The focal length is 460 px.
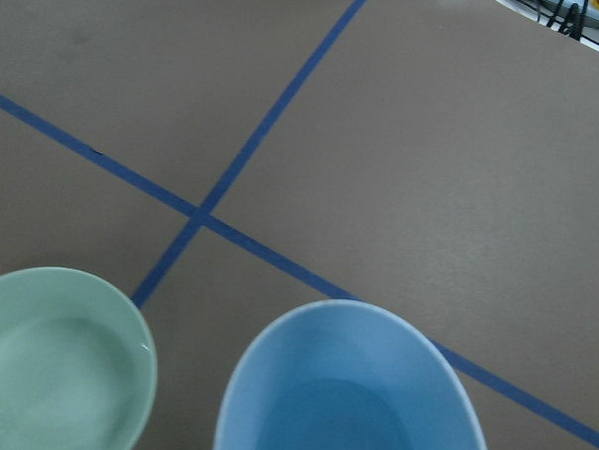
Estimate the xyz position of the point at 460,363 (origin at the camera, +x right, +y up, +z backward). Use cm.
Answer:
(10.8, -9.2, -30.6)

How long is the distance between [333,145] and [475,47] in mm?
192

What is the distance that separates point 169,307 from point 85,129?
0.511 ft

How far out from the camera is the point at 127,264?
303 mm

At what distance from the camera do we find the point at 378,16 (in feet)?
1.433

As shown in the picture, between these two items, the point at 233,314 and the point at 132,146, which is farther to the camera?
the point at 132,146

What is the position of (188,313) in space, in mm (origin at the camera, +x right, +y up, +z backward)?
(-71, -56, -292)

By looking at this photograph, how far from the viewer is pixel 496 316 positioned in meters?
0.322

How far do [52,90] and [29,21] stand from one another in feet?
0.253

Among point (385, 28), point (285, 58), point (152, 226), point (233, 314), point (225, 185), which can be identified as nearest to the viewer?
point (233, 314)

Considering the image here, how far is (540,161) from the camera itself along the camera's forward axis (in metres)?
0.388

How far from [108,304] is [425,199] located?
0.237 metres

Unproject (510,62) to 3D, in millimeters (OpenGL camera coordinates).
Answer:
(202, 155, -434)

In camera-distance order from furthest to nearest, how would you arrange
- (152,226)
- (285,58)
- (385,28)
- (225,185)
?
(385,28) → (285,58) → (225,185) → (152,226)

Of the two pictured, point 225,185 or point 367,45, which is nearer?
point 225,185

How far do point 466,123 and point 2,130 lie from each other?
368mm

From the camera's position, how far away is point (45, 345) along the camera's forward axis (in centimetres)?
27.4

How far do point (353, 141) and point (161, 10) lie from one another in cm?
20.9

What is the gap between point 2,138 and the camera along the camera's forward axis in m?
0.329

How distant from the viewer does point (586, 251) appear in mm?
355

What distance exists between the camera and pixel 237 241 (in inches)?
12.57

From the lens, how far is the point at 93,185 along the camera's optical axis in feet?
1.066
